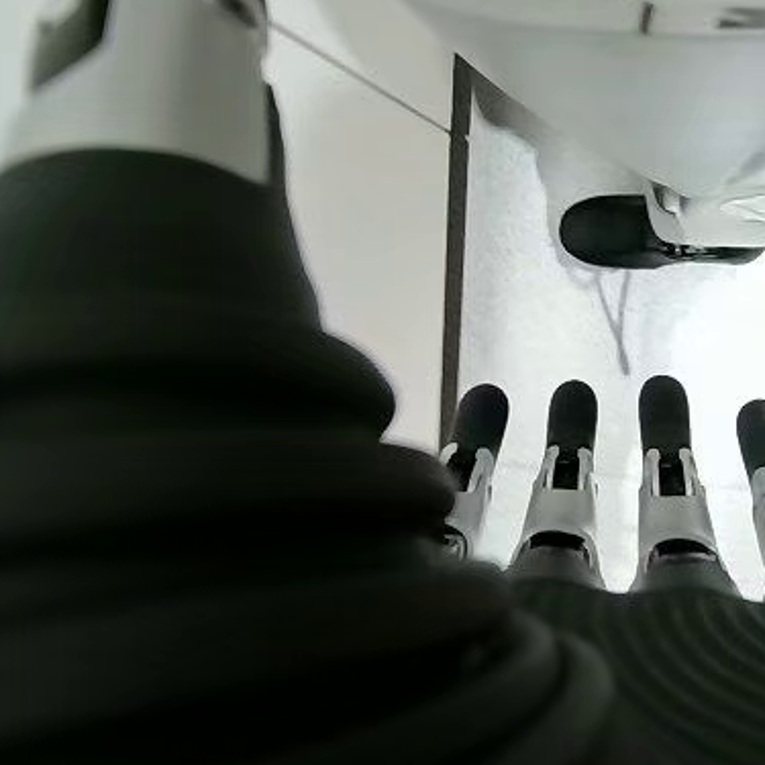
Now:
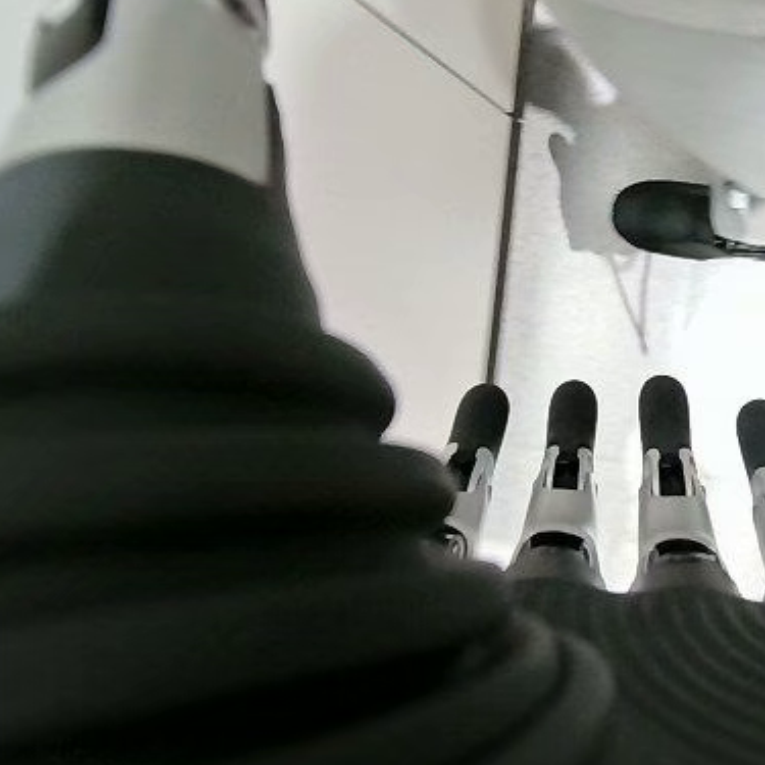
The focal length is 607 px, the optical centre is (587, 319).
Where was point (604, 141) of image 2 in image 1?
[553, 157]
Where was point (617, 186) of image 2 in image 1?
[568, 200]
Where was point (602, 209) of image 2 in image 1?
[555, 223]
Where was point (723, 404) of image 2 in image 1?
hidden
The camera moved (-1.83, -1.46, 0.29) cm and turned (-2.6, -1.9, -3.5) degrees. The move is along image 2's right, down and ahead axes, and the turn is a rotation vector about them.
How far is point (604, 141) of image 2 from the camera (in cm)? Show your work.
In image 1: (553, 157)
Lens distortion: small
With the camera's turn undone = (553, 157) rotated by (2.6, 1.9, 3.5) degrees = (584, 126)
Disparity in x = 584 - 604 = -20 px
Pixels from centre = 584 - 587 = -3 px
Depth = (focal length * move right - pixels from centre * move ahead) / disparity = (607 * (-1.83) - (-3) * 0.29) / (-20) = (-1110.81 - (-0.87)) / (-20) = -1109.94 / (-20) = 55.5 cm
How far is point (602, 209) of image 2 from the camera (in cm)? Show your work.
In image 1: (555, 223)
Lens distortion: small
With the camera's turn undone = (555, 223) rotated by (2.6, 1.9, 3.5) degrees = (582, 193)
Disparity in x = 582 - 602 = -20 px
Pixels from centre = 582 - 587 = -5 px
Depth = (focal length * move right - pixels from centre * move ahead) / disparity = (607 * (-1.83) - (-5) * 0.29) / (-20) = (-1110.81 - (-1.45)) / (-20) = -1109.36 / (-20) = 55.5 cm
